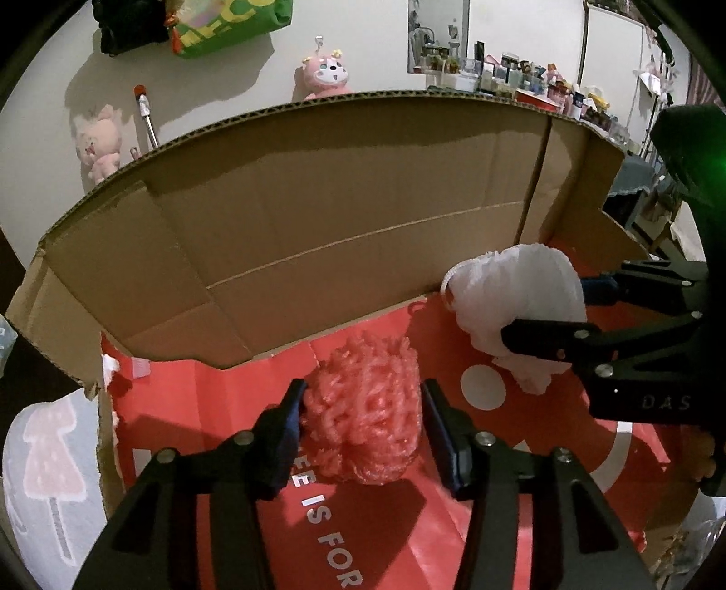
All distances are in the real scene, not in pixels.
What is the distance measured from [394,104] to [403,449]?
5.19 inches

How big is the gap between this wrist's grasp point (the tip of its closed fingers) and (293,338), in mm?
68

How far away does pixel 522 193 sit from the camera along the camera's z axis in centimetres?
15.4

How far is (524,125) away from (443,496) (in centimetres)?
20.9

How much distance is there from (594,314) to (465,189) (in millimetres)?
165

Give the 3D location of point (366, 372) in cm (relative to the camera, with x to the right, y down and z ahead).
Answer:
(0.1, 2.2, 10.5)

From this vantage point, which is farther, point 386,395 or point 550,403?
point 550,403

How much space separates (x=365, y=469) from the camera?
0.282 feet

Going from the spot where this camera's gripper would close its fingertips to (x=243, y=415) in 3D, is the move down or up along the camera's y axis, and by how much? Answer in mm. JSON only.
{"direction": "down", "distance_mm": 26}

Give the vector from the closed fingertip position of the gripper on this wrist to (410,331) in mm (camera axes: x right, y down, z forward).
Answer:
(31, -24, 52)

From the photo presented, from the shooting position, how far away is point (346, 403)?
94 millimetres

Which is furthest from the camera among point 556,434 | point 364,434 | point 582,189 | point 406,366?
point 582,189

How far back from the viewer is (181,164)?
0.073 meters

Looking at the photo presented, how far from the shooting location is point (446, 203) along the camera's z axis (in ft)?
0.459

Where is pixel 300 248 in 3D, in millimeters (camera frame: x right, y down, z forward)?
(-30, -32, 126)

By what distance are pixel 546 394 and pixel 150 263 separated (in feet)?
0.764

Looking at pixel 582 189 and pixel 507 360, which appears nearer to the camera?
pixel 507 360

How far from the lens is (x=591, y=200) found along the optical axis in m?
0.161

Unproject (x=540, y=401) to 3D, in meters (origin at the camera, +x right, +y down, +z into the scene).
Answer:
(0.115, 0.056, 0.148)

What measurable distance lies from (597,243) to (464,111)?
0.172m

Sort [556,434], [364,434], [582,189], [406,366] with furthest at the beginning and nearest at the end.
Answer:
1. [582,189]
2. [556,434]
3. [406,366]
4. [364,434]

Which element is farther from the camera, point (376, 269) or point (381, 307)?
point (381, 307)

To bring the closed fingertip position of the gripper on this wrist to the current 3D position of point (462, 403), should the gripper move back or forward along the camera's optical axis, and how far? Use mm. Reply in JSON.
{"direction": "forward", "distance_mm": 21}

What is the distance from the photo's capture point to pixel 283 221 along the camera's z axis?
0.112m

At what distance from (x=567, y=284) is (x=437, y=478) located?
12.2cm

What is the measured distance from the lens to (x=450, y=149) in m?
0.113

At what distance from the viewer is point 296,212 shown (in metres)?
0.111
